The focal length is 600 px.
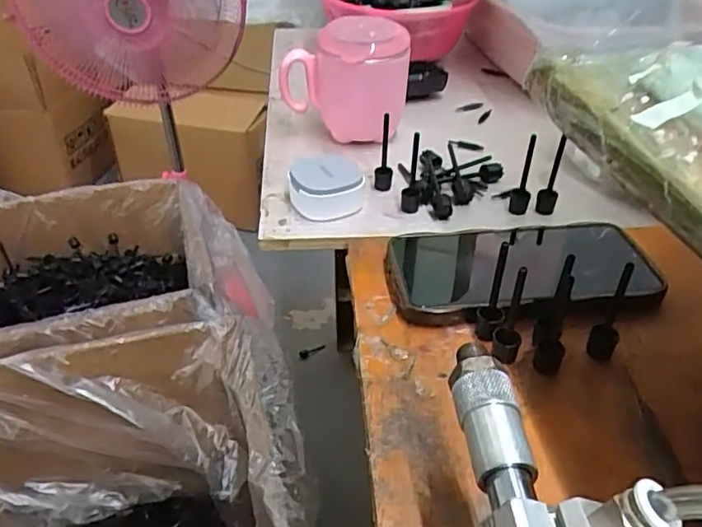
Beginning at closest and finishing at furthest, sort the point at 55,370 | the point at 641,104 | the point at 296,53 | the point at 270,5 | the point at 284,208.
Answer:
the point at 641,104 < the point at 284,208 < the point at 296,53 < the point at 55,370 < the point at 270,5

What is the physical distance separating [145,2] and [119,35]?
82 millimetres

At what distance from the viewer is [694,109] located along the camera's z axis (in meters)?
0.238

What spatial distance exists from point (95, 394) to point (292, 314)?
2.293 feet

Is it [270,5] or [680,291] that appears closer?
[680,291]

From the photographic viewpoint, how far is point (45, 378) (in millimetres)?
689

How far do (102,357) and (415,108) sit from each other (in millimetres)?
462

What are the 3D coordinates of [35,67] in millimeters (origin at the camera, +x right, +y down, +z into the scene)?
(-806, -501, 1521)

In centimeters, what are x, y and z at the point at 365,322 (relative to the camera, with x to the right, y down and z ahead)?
(0.9, 3.6, 36.1)

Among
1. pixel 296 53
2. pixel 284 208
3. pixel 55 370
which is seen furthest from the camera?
pixel 55 370

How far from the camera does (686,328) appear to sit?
35.8cm

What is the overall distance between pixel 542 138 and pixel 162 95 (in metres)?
0.716

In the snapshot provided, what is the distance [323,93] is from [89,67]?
2.007ft

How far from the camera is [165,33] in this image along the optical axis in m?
0.909

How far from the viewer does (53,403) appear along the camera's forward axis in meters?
0.722

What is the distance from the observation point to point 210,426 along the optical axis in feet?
2.487

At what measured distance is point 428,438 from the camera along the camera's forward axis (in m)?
0.296

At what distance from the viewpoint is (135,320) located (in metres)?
0.764

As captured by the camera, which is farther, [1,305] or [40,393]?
[1,305]

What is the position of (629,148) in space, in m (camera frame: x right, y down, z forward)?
(0.113, -0.047, 0.242)

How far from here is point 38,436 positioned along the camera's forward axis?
716mm

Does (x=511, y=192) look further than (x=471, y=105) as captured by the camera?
No

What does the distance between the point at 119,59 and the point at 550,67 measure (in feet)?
2.748
